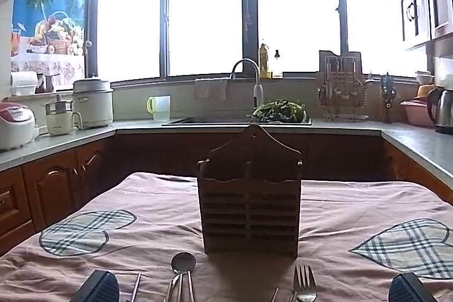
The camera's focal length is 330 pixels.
Suppose the camera faces due south. Is the kettle at pixel 446,119 on the west or east side of the long fork at pixel 305,284? Answer in JSON.
=> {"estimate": "west"}
In a frame centered on the kettle at pixel 446,119 with image x pointing right, is the x coordinate of the long fork at pixel 305,284 negative or positive? Answer in JSON.
=> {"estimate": "negative"}
For an observer way out past the kettle at pixel 446,119 and the long fork at pixel 305,284, facing the camera, which would be the foreground object, the kettle at pixel 446,119 or the long fork at pixel 305,284? Answer in JSON.
=> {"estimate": "the kettle"}
Sweeping upward from the bottom border of the picture, would the kettle at pixel 446,119 be reached before the long fork at pixel 305,284? Answer in JSON.
=> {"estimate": "no"}
